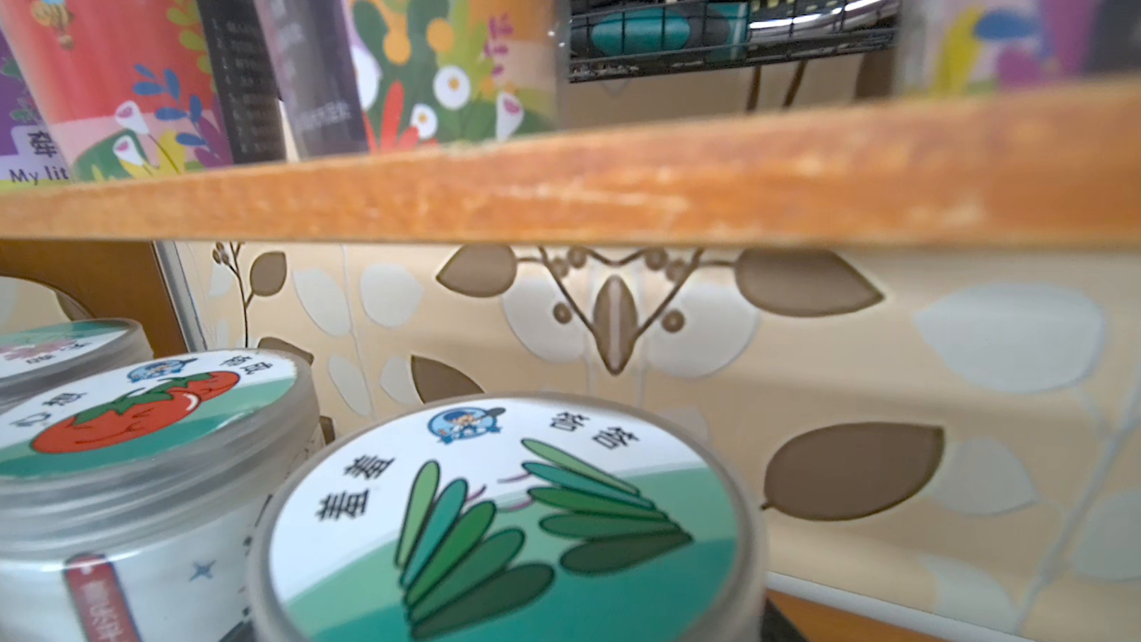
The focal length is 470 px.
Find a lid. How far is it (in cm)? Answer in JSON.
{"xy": [25, 365], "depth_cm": 17.1}
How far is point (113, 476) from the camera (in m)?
0.10
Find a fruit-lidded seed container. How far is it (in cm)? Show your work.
Location: (505, 563)
Edge pixels: (249, 589), (762, 589)
Span in the image = 762 − 249 = 513 px
Actual span ≈ 7.3 cm
Distance = focal length × actual span / span in the image = 470 × 7.3 / 513 = 6.7 cm
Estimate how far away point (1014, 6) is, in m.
0.05
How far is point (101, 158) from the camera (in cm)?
11.4
